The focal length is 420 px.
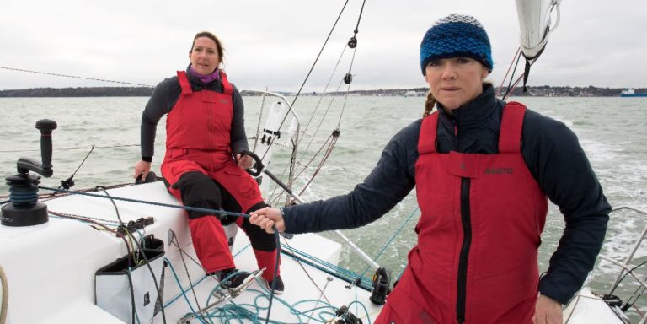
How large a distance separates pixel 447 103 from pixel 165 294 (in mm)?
1725

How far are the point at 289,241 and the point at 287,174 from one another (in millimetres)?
5007

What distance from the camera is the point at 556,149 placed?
106cm

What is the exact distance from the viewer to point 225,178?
246 centimetres

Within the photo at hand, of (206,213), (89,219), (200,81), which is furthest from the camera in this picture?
(200,81)

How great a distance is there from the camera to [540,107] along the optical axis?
36.9 meters

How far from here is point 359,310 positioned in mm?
2430

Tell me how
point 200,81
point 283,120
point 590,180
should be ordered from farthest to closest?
1. point 283,120
2. point 200,81
3. point 590,180

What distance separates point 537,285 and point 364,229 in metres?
4.47

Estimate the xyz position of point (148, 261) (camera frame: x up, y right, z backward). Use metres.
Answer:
(-0.41, -0.73, -1.75)

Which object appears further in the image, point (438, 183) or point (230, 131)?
point (230, 131)

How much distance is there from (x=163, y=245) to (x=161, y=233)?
194mm

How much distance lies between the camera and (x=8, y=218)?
151 centimetres

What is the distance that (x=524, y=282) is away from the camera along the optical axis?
3.84 feet

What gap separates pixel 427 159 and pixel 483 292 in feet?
1.28

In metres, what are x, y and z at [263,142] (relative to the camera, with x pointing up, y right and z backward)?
(0.18, -0.53, -3.72)

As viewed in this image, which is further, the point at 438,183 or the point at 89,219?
the point at 89,219

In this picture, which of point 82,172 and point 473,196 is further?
point 82,172

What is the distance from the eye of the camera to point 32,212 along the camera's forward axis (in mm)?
1541

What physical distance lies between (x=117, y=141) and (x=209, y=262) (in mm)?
9741

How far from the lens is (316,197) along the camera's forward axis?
692 cm

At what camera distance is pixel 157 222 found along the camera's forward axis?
2070 millimetres

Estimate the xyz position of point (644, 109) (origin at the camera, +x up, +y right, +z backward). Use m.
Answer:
(4.87, 29.72, -38.88)
